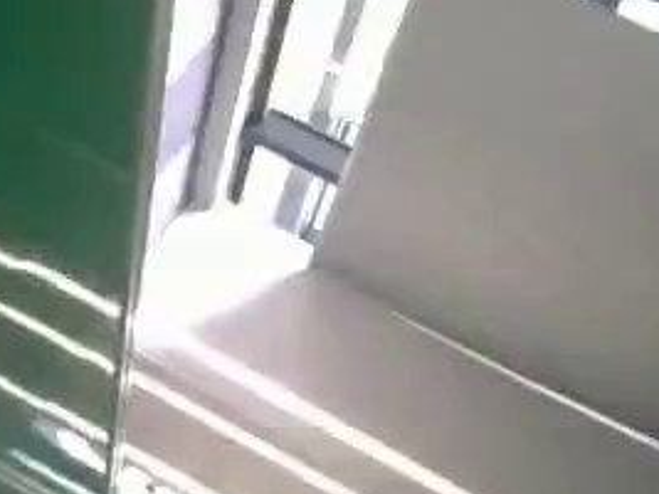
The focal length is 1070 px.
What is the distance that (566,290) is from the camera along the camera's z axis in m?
4.14

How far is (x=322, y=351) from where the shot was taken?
14.572 feet

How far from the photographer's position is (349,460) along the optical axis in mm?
4313

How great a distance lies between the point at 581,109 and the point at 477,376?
1340 mm

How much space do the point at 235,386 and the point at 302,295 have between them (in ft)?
1.75

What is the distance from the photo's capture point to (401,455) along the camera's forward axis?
13.794 ft

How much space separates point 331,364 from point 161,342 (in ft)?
2.32

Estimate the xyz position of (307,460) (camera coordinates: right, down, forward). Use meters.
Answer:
(-0.100, 0.899, 4.433)

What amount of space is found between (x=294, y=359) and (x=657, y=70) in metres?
1.79

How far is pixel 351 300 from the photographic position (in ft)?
15.19

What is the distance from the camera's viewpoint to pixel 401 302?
4585mm

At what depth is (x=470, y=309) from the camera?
4.43 m

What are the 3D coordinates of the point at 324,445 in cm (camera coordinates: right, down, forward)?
(-2.7, 81.3, 431.9)

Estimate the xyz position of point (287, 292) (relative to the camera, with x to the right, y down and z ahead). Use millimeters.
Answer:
(-190, 202, 4587)

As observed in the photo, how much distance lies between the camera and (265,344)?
14.457 ft

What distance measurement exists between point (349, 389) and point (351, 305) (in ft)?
1.37

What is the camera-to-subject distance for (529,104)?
369.9cm
